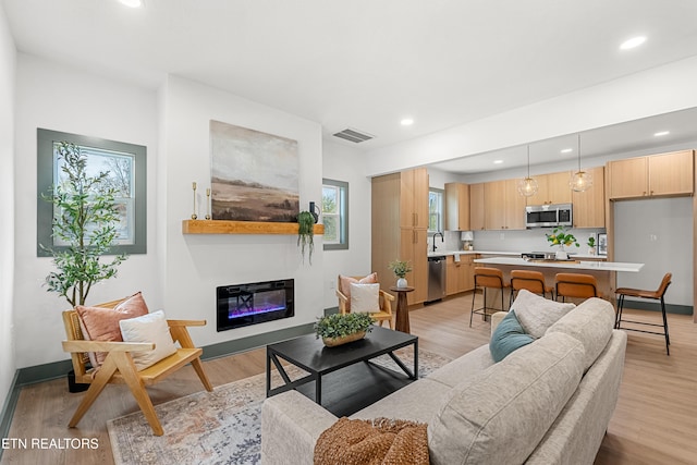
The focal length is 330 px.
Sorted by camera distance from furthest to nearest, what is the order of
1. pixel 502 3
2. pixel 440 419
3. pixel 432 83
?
pixel 432 83 > pixel 502 3 > pixel 440 419

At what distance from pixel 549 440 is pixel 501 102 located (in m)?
3.67

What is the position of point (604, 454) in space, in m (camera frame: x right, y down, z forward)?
(1.58, 1.36, 2.01)

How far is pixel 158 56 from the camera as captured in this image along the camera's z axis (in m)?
2.92

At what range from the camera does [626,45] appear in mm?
2686

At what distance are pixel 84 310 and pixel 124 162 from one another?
1.77 m

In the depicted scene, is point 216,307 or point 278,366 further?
point 216,307

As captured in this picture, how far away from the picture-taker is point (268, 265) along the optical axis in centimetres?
400

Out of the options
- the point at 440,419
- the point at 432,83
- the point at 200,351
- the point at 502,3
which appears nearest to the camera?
the point at 440,419

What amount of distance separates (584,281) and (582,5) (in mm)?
2804

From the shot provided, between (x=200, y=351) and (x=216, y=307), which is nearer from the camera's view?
(x=200, y=351)

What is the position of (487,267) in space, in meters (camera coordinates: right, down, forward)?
(2.20, 0.55, 5.18)

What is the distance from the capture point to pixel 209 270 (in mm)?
3516

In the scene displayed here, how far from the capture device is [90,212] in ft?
10.2

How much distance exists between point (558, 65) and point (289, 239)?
336 centimetres

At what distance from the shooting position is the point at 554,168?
261 inches

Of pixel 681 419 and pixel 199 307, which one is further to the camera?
pixel 199 307

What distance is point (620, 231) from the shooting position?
5922 millimetres

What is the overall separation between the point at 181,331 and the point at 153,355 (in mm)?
402

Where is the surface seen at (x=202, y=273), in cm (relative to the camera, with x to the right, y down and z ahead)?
(-155, 44, 346)

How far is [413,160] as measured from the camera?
5.13m

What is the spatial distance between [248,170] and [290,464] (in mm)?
3137

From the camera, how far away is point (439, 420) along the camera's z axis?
3.17 feet
